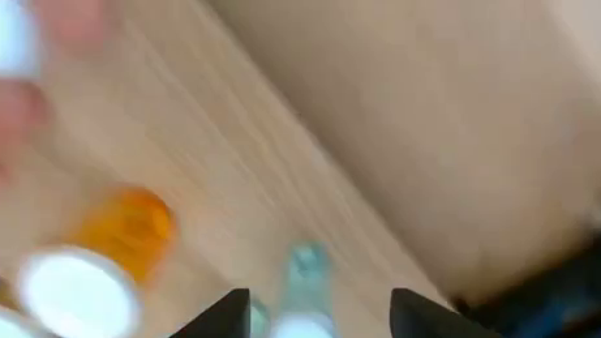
the round white cap at <77, 294> L/R of the gripper: Left.
camera-to-round white cap at <77, 294> distance: 16.6 cm.
